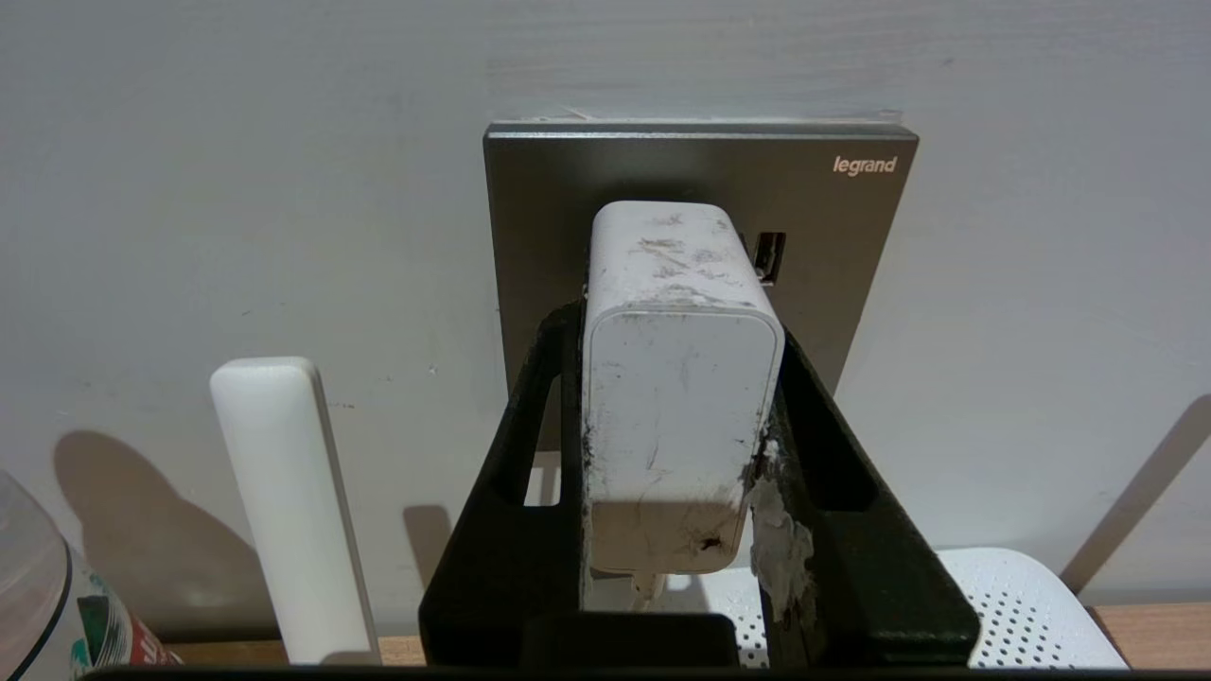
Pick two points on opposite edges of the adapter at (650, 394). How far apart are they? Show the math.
Real size ≈ 2.9 cm
Endpoints: (582, 393), (773, 396)
Apparent size = √((773 − 582)² + (396 − 393)²) = 191 px
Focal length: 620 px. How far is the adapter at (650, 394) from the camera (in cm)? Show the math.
Depth = focal length × real size ÷ apparent size = 620 × 2.9 ÷ 191 = 9.4 cm
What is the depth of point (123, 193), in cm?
13.0
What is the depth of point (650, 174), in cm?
12.1
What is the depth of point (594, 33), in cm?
11.5
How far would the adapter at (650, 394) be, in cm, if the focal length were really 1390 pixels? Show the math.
Depth = focal length × real size ÷ apparent size = 1390 × 2.9 ÷ 191 = 21.1 cm
